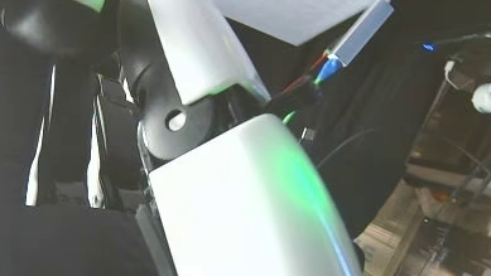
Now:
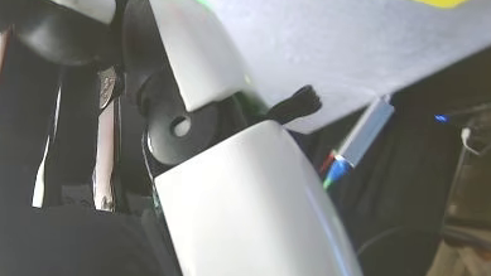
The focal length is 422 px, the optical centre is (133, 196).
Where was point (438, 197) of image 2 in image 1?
[411, 127]
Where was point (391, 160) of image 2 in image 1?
[373, 87]
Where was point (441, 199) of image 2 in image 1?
[413, 130]
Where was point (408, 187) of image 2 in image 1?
[384, 114]
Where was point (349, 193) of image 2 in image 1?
[326, 116]
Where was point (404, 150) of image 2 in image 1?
[387, 77]
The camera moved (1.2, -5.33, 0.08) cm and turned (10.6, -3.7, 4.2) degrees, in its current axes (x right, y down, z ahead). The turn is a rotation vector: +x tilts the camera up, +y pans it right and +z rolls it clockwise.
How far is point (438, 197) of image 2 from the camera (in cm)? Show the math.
Same point in image 1: (411, 127)
Lens distortion: too large to triangulate
Depth ~ 142.5 cm
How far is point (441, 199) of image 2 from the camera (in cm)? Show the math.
Same point in image 1: (413, 130)
Lens distortion: too large to triangulate
Depth ~ 143.1 cm
